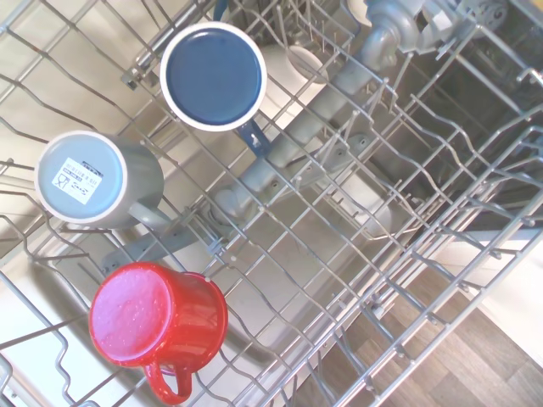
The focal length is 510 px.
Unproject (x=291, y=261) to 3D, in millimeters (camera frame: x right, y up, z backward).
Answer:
(20, -88, -816)

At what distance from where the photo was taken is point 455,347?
3.704 feet

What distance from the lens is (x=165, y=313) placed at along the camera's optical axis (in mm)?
380

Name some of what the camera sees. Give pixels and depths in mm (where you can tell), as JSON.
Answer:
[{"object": "rack", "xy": [356, 280]}, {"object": "blue mug", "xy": [214, 76], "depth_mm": 409}, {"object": "grey mug", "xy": [94, 177], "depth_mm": 415}, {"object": "red mug", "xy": [157, 326], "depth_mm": 379}]

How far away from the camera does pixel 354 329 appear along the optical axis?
119.6 centimetres

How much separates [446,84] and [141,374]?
64.9 cm

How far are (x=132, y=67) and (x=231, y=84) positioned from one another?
18.2 centimetres

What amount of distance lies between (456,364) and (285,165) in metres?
0.831

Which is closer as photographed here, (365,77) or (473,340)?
(365,77)

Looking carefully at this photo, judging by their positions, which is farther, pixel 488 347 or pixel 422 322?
pixel 488 347

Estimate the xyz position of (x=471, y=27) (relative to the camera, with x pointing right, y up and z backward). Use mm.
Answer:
(155, 144, -413)

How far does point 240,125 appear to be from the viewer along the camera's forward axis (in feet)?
1.354

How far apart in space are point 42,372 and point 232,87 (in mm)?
549

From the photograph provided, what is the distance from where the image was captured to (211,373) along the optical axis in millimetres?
759

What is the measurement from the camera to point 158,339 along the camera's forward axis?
376mm

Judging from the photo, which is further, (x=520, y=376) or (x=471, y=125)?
(x=520, y=376)

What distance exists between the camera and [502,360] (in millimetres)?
1118

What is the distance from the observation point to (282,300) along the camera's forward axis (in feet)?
2.633
